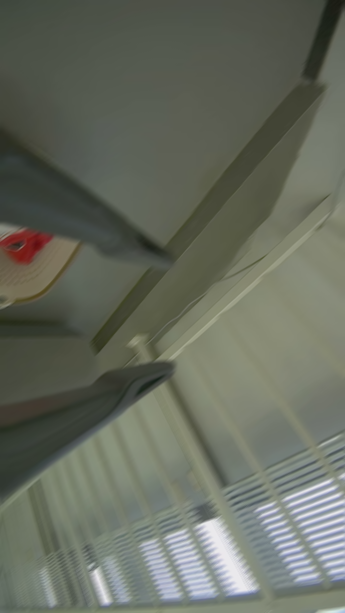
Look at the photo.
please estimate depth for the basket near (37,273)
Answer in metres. 0.502 metres
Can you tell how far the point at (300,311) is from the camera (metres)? 0.834 metres
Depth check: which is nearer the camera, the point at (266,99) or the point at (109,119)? the point at (109,119)
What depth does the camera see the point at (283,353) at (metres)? 0.909 metres
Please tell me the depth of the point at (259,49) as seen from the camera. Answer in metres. 0.451 metres
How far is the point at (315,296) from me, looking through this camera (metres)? 0.797 metres
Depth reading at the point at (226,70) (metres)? 0.456 metres
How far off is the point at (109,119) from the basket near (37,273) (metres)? 0.338 metres
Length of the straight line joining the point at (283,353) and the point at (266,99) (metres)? 0.804 metres
